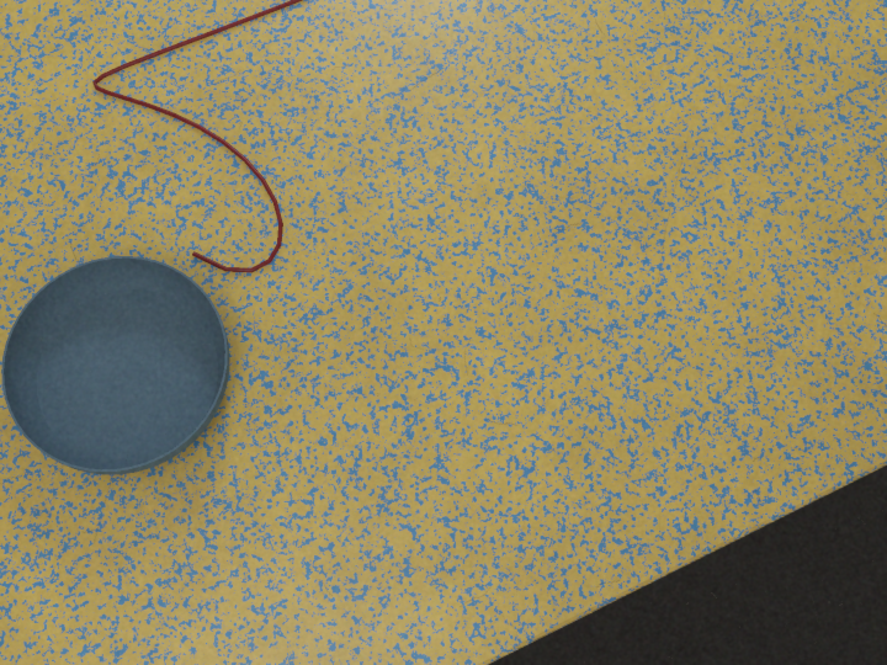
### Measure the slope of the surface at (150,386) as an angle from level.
0 degrees

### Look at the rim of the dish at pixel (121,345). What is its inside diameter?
13.7 centimetres

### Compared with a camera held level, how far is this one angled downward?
72 degrees

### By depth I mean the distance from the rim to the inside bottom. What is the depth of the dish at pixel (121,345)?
3.1 centimetres

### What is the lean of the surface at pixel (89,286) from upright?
28 degrees

